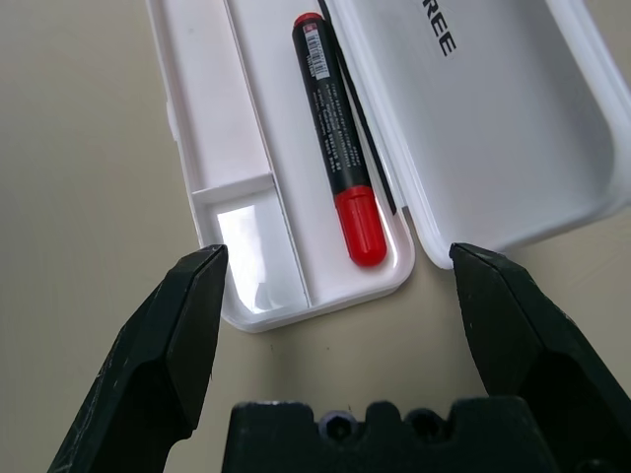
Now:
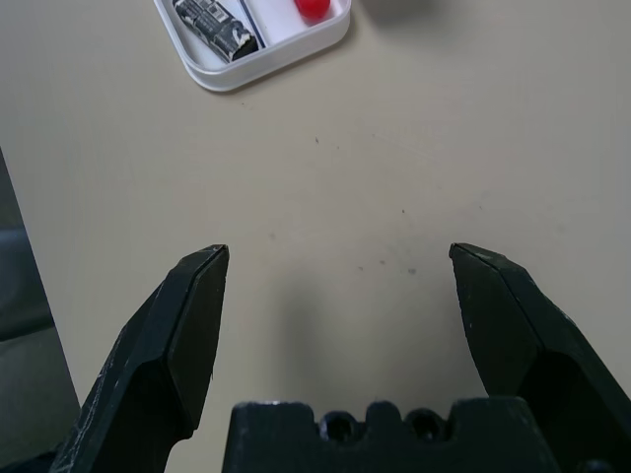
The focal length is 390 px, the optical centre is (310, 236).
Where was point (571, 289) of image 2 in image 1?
out of view
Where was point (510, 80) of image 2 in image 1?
hidden
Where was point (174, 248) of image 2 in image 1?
out of view
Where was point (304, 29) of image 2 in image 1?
[356, 276]
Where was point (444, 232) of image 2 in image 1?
out of view
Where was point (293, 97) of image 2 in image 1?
[333, 353]
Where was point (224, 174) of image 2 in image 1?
hidden
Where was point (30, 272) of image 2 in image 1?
out of view
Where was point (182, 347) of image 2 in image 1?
on the gripper
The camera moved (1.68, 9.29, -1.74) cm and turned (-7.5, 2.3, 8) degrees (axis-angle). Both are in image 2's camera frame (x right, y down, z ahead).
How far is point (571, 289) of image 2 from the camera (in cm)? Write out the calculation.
Match in image 1: out of view, so can't triangulate
Depth by eye ≈ 17.0 cm
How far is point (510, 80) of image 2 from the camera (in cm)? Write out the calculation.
Match in image 1: hidden, so can't triangulate
Depth by eye ≈ 18.4 cm
